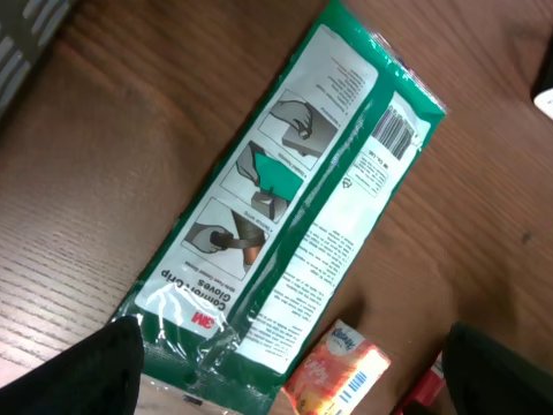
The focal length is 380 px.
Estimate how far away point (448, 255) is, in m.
0.358
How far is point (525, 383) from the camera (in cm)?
6.4
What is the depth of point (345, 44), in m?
0.285
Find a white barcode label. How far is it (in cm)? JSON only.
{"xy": [393, 133], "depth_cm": 30.7}
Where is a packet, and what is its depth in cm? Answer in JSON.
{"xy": [235, 287], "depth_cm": 26.6}
